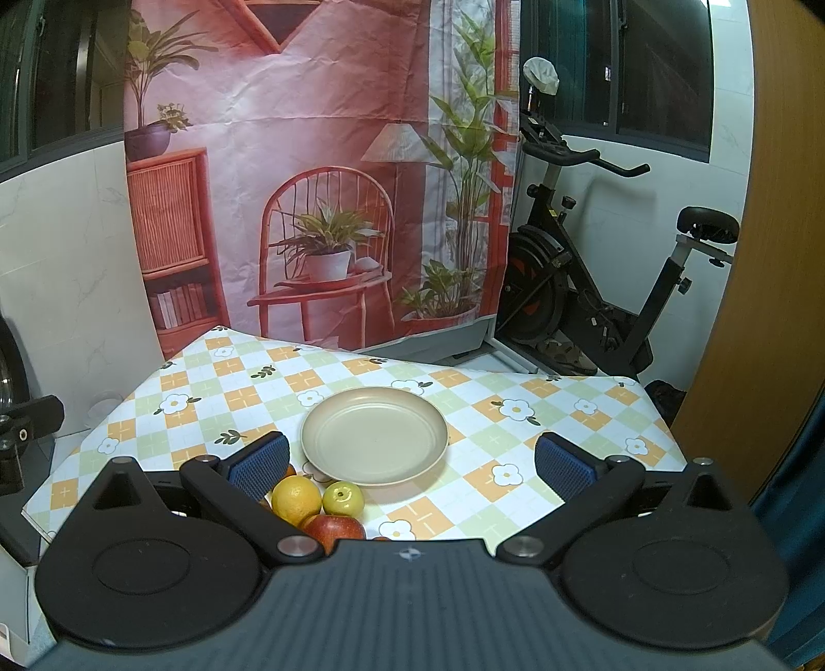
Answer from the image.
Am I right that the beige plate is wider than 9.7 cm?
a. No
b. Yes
b. Yes
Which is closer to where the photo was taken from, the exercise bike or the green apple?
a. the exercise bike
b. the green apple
b. the green apple
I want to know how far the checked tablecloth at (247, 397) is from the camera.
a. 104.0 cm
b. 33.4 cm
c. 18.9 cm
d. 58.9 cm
d. 58.9 cm
